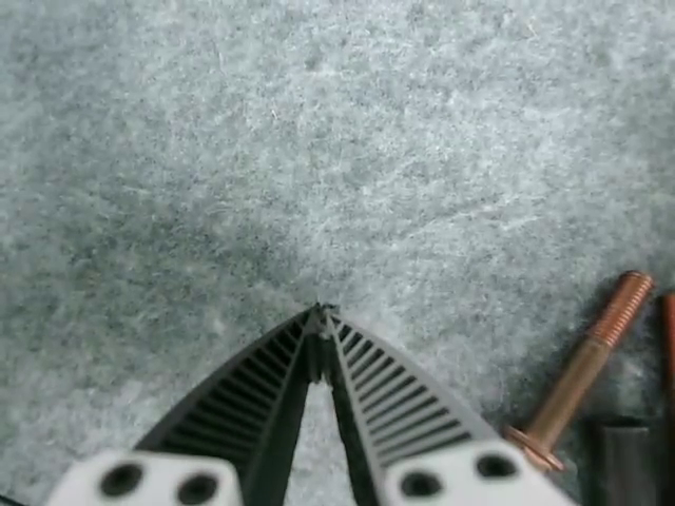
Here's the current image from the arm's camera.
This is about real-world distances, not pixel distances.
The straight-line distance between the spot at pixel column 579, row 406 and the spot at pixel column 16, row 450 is 183 millimetres.
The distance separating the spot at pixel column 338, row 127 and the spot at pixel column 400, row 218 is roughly 40 millimetres.
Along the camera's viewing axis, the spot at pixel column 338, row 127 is 170 millimetres out.
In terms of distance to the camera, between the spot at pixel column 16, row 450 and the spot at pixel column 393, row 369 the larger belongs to the spot at pixel column 16, row 450.
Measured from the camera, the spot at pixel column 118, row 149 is 169 millimetres away.
